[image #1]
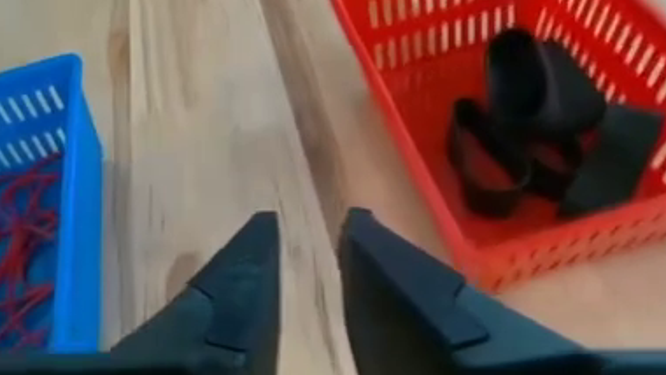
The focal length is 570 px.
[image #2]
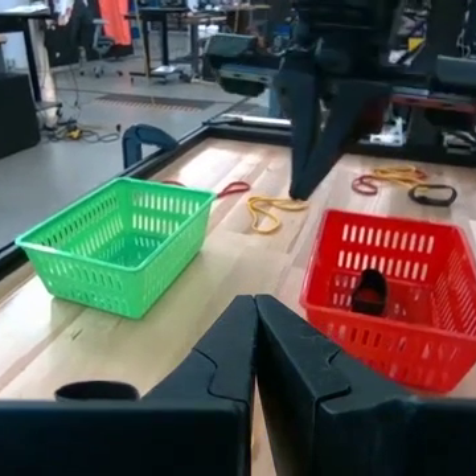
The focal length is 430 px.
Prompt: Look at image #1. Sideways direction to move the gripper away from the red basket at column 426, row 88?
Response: Left

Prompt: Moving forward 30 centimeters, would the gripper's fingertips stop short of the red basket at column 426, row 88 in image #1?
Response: No

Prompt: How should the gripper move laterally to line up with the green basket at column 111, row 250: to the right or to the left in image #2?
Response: Left

